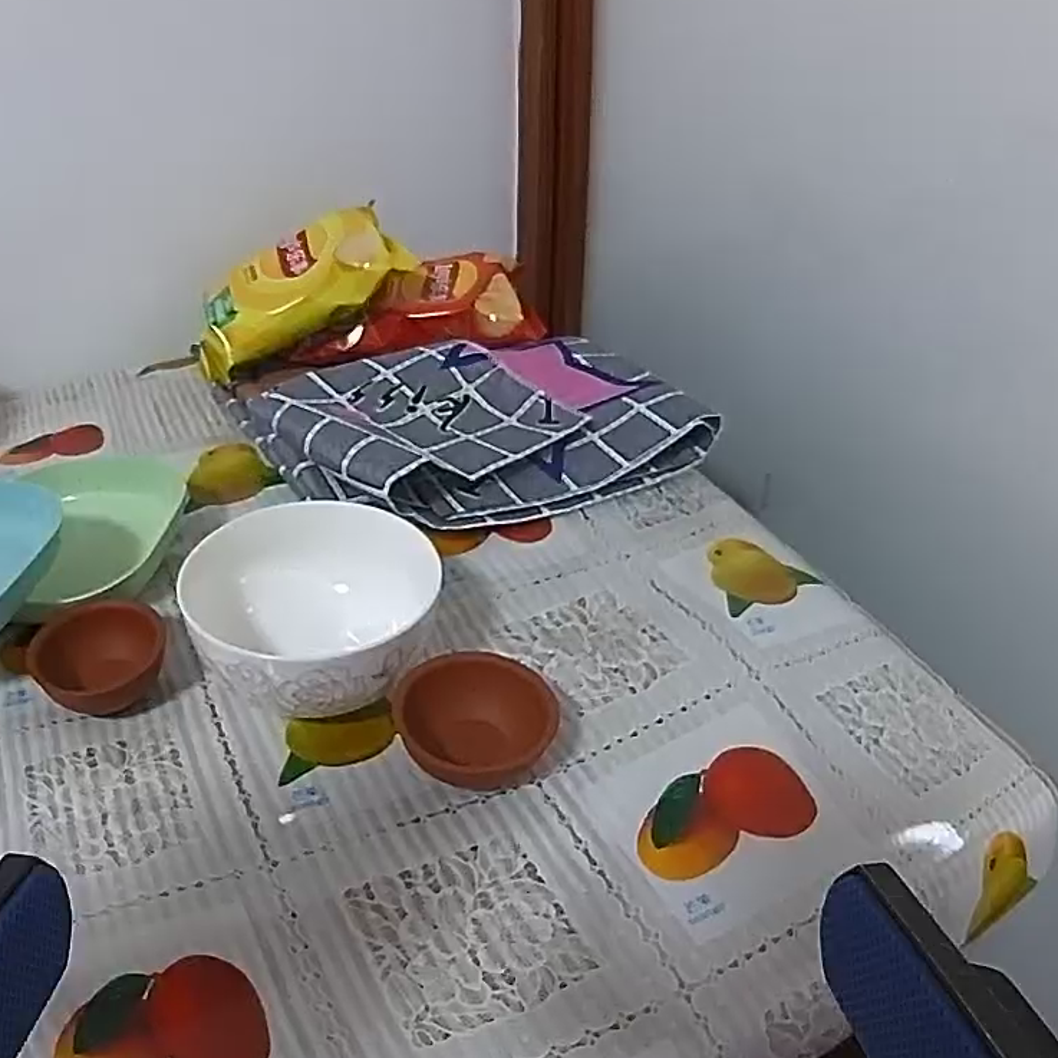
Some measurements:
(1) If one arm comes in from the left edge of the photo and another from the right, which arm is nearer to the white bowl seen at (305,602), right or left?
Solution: left
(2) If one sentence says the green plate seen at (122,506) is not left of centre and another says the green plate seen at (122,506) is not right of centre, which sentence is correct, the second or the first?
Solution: the second
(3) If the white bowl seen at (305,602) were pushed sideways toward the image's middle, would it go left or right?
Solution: right
